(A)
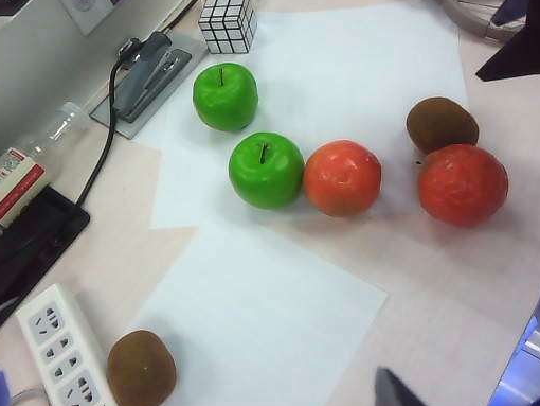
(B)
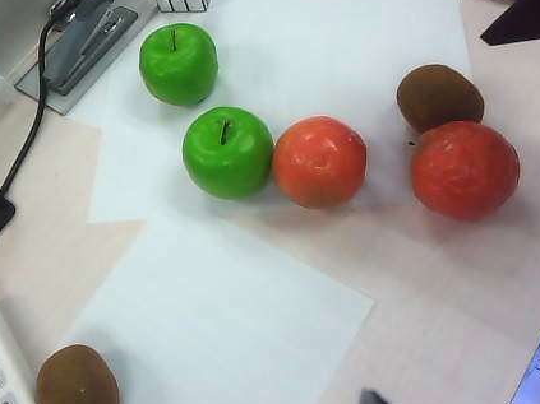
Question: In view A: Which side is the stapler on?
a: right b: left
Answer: b

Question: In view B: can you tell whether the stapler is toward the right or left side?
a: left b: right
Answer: a

